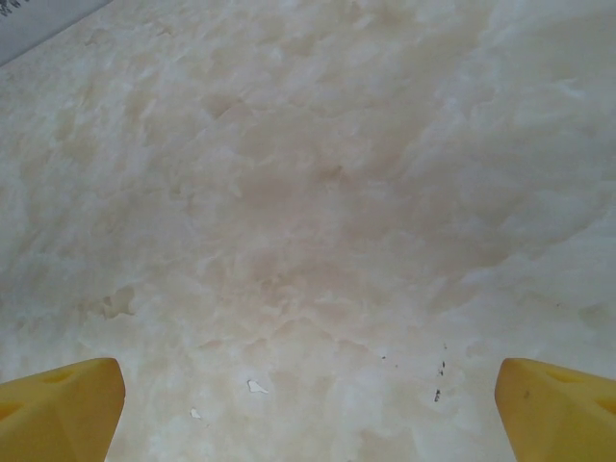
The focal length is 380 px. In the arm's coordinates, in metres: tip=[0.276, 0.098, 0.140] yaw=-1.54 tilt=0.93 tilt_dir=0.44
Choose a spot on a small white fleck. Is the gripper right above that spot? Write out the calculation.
Small white fleck: pixel (255, 389)
Spot straight below the gripper: (423, 380)
Offset right in the picture ≈ -0.107 m
Offset up in the picture ≈ -0.005 m
Picture right, in the arm's axes = (cos(yaw), sin(yaw)) = (cos(-1.54), sin(-1.54)) = (0.031, -1.000)
Picture up, in the arm's axes = (-sin(yaw), cos(yaw)) = (1.000, 0.031)
Move = offset right × picture right + offset up × picture up = -0.107 × (0.031, -1.000) + (-0.005) × (1.000, 0.031) = (-0.008, 0.107) m
Goal = tip + move = (0.276, 0.098) + (-0.008, 0.107) = (0.268, 0.205) m
Distance to move = √((-0.008)² + 0.107²) = 0.107 m
Lined up (within 0.02 m)? 0.107 ≥ 0.02, so no
